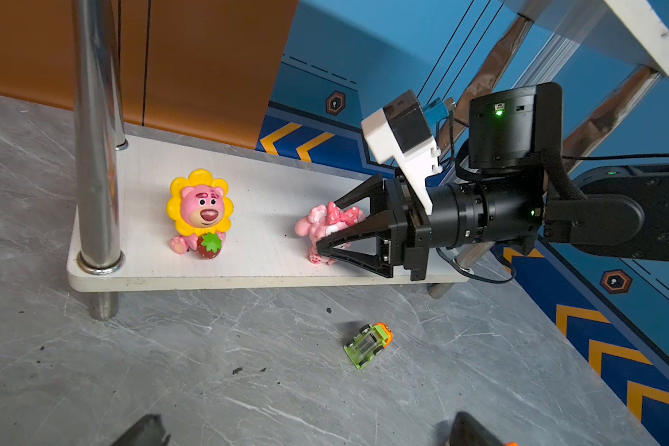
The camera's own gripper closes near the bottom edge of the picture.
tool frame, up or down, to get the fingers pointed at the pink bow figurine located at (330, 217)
down
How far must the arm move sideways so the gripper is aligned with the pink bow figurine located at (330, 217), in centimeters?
right by 2.9 cm
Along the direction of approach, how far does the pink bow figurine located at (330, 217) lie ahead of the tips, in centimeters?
24.1 cm
